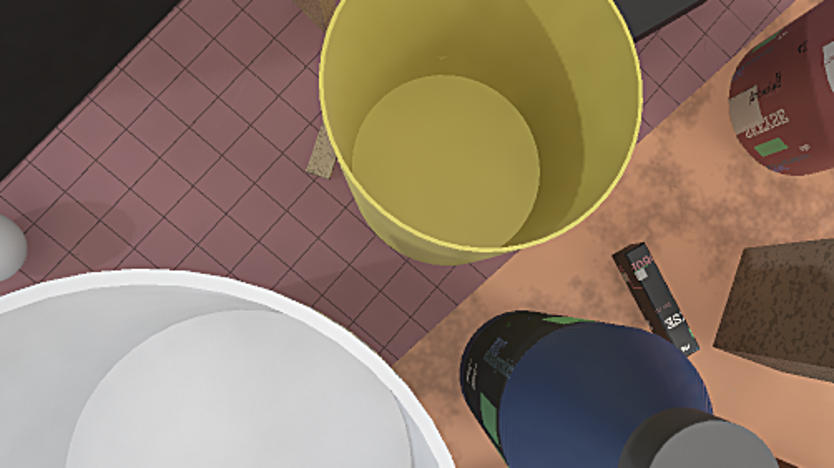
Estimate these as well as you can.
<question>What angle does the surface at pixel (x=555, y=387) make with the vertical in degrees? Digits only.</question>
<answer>28</answer>
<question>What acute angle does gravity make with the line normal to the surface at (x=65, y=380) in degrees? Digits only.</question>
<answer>84</answer>
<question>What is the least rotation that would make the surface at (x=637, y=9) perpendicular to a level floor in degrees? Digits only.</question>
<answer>90</answer>
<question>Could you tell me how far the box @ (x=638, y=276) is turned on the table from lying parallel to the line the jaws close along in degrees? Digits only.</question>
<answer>62</answer>
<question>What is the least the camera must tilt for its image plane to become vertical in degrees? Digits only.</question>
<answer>84</answer>
